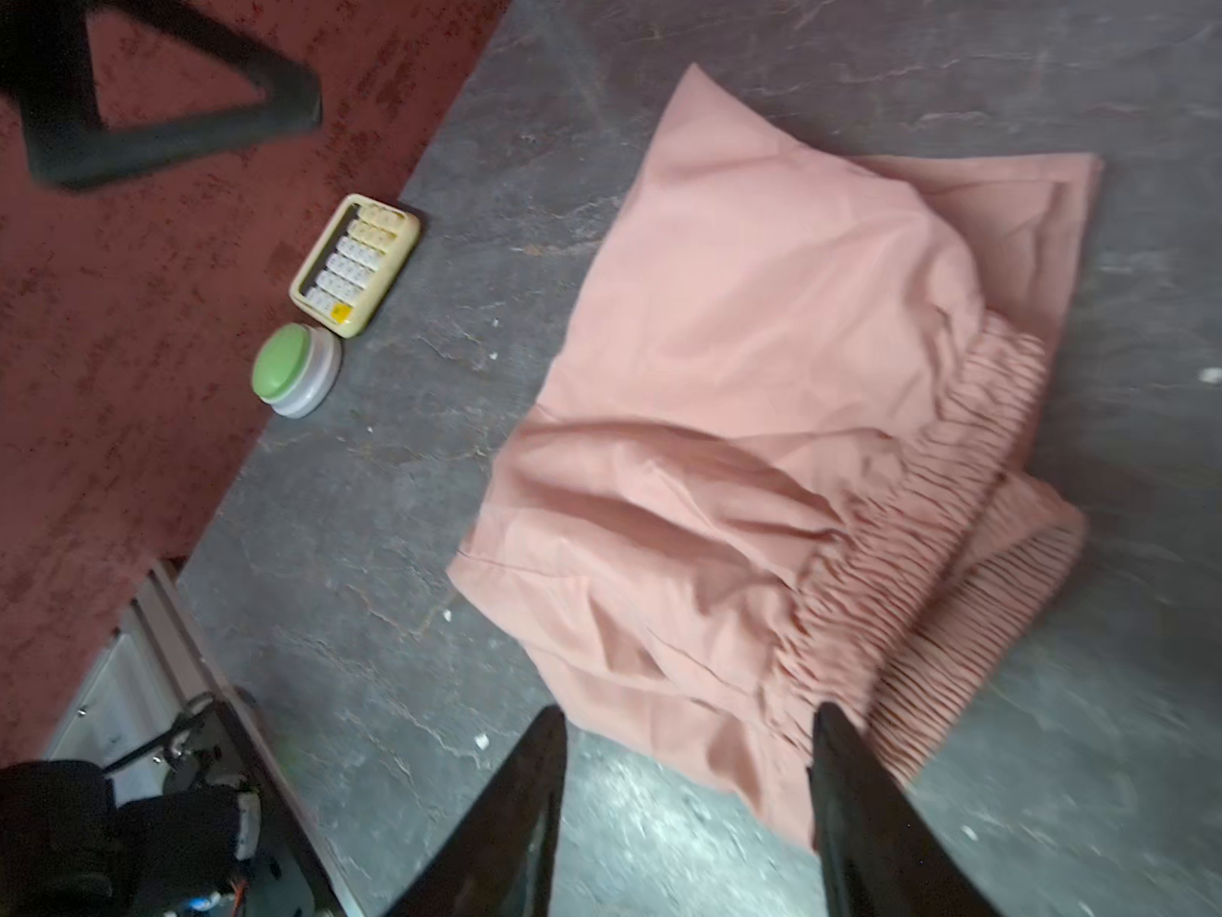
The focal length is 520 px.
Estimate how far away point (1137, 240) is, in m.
0.242
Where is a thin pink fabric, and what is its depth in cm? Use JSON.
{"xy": [764, 533], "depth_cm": 21.1}
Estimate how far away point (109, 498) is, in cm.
48.2
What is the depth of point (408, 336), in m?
0.459
